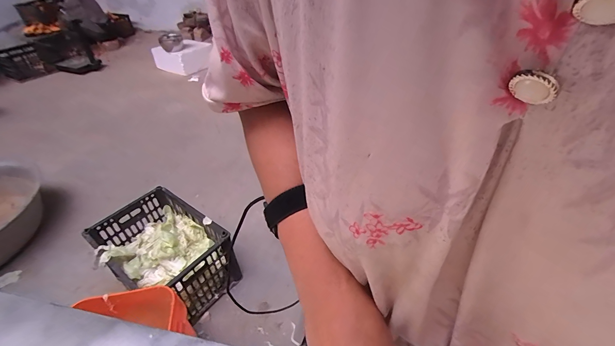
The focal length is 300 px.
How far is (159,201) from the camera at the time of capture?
1367 mm

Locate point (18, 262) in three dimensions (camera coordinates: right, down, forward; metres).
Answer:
(-1.376, 0.427, 1.410)

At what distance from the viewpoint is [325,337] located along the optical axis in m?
0.22

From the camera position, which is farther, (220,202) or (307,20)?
(220,202)

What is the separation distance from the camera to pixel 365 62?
132mm

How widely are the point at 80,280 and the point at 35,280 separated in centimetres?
18.1

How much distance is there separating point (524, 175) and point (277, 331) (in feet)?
3.82

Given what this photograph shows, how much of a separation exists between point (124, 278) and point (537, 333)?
119.8cm

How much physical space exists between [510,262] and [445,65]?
3.96 inches

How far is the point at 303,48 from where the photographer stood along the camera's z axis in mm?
159

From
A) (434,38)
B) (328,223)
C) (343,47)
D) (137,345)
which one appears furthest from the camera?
(137,345)

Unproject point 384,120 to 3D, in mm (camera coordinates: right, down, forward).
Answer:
(35, -24, 137)

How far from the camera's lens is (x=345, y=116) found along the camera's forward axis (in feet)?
0.48

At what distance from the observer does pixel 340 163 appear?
161 mm

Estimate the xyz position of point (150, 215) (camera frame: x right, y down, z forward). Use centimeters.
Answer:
(-71.6, 19.5, 135.3)

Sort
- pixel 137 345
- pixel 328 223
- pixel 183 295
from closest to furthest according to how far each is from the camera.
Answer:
pixel 328 223 < pixel 137 345 < pixel 183 295

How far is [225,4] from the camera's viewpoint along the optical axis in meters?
0.23

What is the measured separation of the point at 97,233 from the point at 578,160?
142.9cm

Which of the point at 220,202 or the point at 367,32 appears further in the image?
the point at 220,202

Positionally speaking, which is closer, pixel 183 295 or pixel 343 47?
pixel 343 47

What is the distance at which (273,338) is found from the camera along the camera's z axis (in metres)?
1.09

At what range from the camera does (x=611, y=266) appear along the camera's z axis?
0.11m

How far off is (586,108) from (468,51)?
0.139 ft
